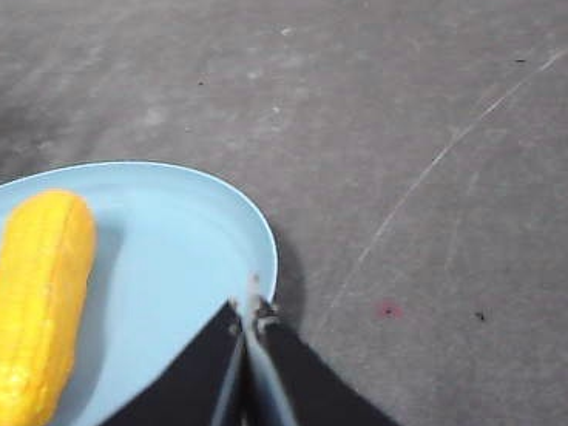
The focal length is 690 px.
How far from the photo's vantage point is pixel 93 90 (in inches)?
20.87

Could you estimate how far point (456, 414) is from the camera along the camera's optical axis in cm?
25.9

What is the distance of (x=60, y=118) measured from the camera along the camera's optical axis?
0.50 m

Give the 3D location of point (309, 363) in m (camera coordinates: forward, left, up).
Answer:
(0.103, -0.004, -0.022)

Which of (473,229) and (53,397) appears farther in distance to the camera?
(473,229)

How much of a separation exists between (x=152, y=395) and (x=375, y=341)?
0.21 metres

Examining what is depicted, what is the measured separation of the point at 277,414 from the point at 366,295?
0.735 ft

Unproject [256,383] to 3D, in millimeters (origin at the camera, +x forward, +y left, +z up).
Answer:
(107, 4, -26)

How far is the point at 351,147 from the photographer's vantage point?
1.370 feet

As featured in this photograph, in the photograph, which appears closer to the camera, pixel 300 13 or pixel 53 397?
pixel 53 397

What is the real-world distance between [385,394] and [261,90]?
0.922 ft

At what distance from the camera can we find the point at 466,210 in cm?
35.5

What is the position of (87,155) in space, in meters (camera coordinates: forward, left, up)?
(0.447, 0.128, 0.038)

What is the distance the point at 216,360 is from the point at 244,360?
11mm

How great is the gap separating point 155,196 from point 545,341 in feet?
0.67

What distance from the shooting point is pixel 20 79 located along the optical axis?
0.56m

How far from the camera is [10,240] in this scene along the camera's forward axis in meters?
0.31

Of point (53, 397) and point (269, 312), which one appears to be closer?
point (269, 312)

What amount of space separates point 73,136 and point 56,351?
0.777 feet

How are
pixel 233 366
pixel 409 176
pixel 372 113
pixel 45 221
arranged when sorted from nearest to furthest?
pixel 233 366 → pixel 45 221 → pixel 409 176 → pixel 372 113

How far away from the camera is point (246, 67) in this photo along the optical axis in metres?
0.53

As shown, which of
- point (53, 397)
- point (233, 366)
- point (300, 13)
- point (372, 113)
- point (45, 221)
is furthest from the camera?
point (300, 13)

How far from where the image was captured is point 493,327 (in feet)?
0.95
